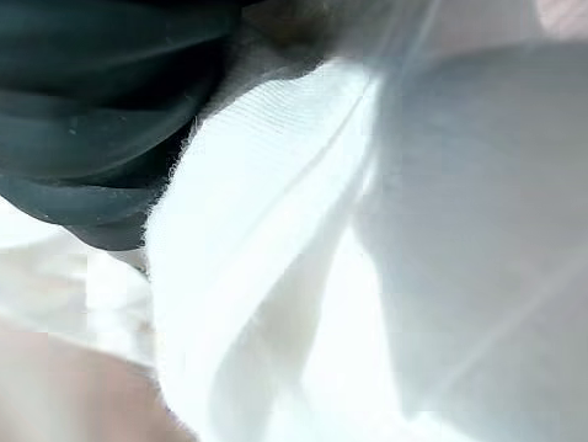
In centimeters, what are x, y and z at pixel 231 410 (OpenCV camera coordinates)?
(-1.1, 3.3, 6.4)

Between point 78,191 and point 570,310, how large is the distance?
8.7 centimetres

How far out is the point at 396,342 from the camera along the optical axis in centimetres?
7.0

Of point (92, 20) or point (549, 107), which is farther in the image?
point (549, 107)

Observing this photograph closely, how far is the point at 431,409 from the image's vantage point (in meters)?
0.065

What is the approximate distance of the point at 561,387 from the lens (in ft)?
0.202

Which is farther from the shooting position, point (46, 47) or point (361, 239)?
point (361, 239)

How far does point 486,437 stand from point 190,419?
0.158ft

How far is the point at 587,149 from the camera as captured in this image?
76mm

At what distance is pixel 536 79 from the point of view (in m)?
0.083

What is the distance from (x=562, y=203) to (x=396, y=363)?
4.4 centimetres

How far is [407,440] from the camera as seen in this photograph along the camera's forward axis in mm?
63

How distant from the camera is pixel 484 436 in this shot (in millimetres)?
61

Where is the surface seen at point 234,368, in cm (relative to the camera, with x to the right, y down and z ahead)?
(-1.0, 2.5, 6.3)

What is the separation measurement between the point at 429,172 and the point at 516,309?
0.030 m

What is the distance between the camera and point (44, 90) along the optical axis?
5.5cm

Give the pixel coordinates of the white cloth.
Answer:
(407, 308)
